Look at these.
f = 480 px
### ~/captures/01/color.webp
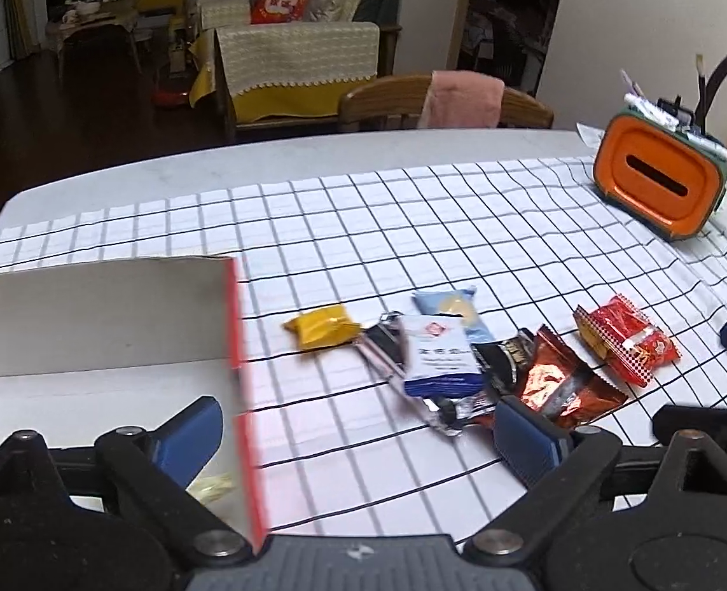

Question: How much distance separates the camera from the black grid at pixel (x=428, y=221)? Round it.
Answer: roughly 55 centimetres

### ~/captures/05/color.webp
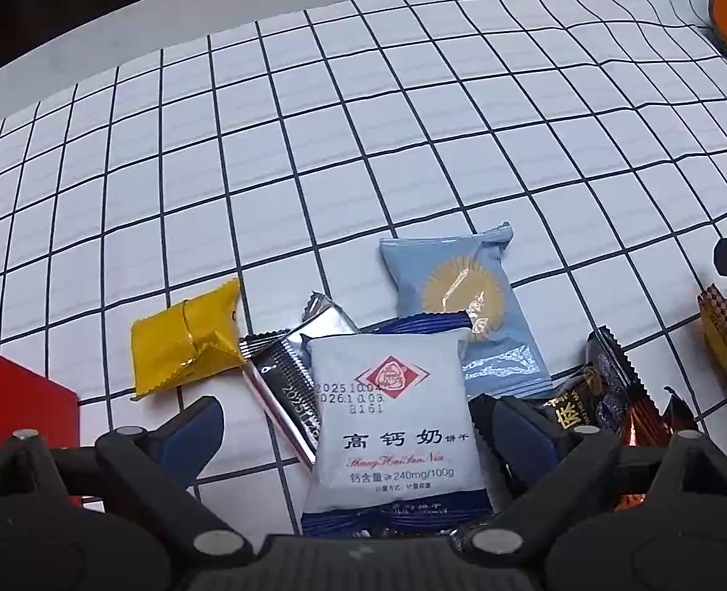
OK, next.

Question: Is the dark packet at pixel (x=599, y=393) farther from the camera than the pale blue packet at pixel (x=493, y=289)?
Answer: no

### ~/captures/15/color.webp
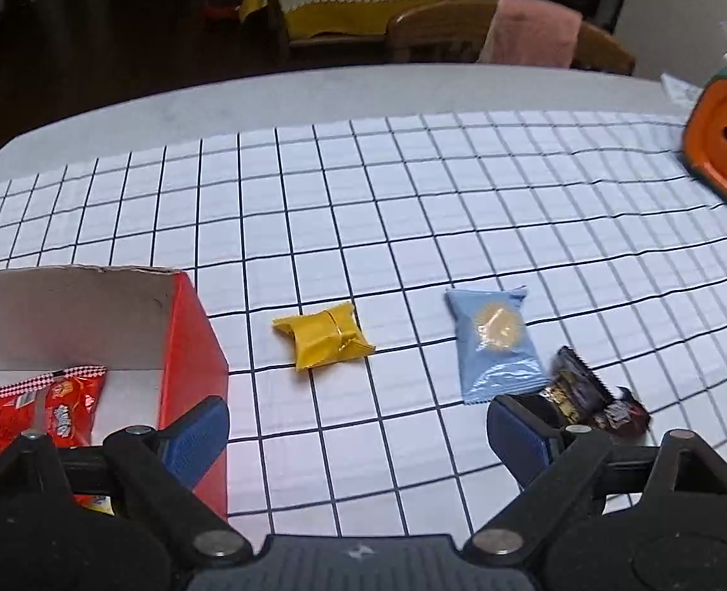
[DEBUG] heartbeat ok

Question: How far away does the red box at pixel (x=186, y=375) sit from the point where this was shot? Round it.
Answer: roughly 21 centimetres

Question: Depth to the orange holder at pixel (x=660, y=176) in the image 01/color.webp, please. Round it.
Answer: roughly 55 centimetres

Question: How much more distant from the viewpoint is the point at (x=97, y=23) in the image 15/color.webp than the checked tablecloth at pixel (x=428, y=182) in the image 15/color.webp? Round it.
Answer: roughly 181 centimetres

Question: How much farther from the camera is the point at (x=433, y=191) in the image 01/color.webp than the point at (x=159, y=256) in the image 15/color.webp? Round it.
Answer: 23 centimetres

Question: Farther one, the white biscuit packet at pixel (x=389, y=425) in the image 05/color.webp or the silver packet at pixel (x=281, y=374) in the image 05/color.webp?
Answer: the silver packet

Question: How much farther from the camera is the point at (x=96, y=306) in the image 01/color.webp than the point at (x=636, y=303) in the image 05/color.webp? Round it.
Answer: 10 centimetres

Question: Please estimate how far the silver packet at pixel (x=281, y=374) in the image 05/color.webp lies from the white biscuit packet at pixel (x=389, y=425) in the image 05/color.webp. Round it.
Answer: roughly 5 centimetres

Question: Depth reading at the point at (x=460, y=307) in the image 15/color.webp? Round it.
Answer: roughly 33 centimetres

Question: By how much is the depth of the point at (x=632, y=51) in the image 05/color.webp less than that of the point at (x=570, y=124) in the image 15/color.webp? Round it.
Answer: 20 centimetres

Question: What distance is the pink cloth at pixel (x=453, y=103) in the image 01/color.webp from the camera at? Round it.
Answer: roughly 86 centimetres

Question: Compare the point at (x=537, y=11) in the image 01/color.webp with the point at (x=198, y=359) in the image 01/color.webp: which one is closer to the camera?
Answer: the point at (x=198, y=359) in the image 01/color.webp

